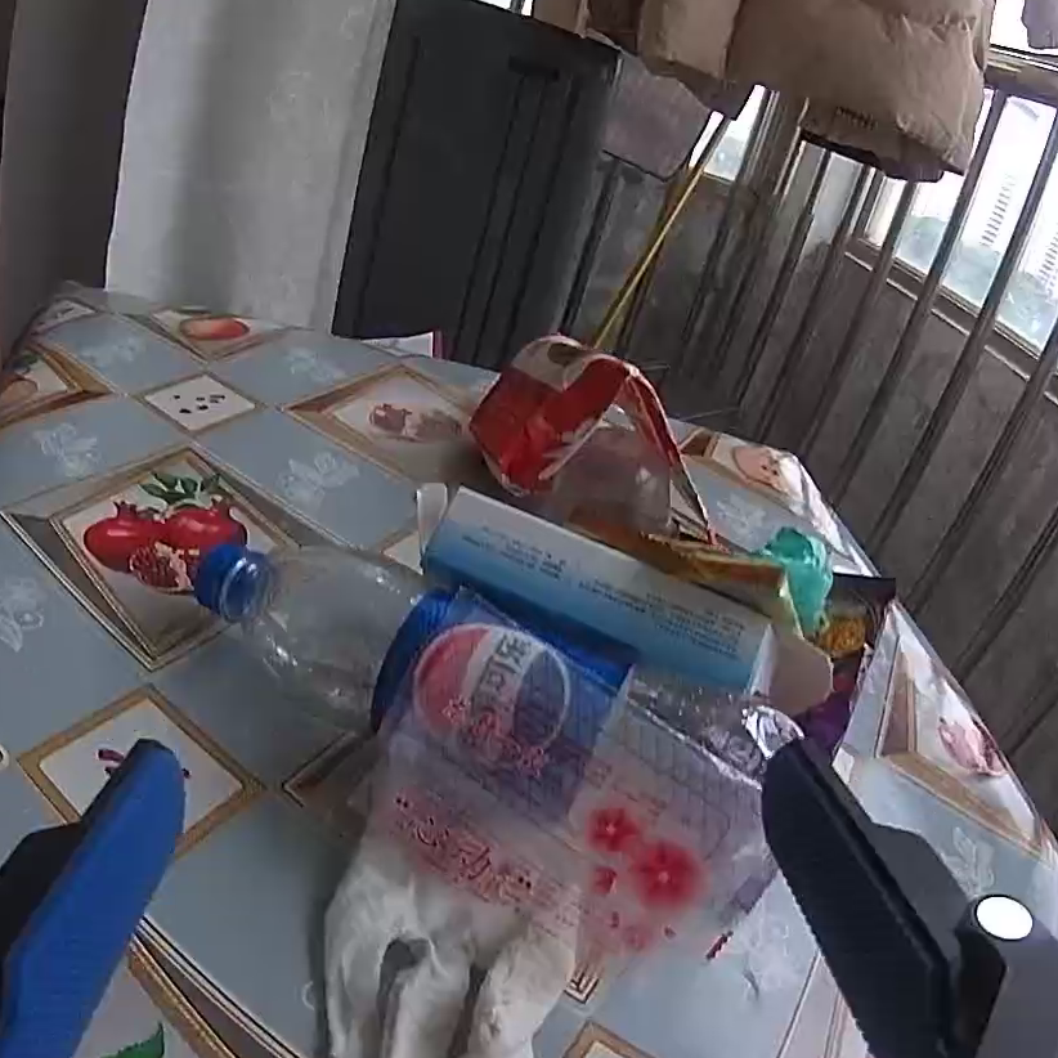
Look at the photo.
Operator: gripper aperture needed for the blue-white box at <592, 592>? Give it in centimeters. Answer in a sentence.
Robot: Width-wise, the blue-white box at <592, 592> comes in at 3.4 centimeters.
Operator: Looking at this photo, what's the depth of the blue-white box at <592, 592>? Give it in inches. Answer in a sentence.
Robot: Seen from the camera, the blue-white box at <592, 592> lies at a depth of 11.3 inches.
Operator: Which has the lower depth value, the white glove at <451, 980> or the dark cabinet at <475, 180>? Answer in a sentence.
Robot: The nearer to the camera, of the white glove at <451, 980> and the dark cabinet at <475, 180>, is the white glove.
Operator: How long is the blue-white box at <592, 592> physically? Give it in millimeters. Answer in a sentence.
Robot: The overall length of the blue-white box at <592, 592> works out to 138 millimeters.
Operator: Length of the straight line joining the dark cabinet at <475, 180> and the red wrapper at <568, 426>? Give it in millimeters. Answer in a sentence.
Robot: The distance separating the dark cabinet at <475, 180> and the red wrapper at <568, 426> is roughly 774 millimeters.
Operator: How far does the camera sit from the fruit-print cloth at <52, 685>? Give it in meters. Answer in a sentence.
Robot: Seen from the camera, the fruit-print cloth at <52, 685> lies at a depth of 0.286 meters.
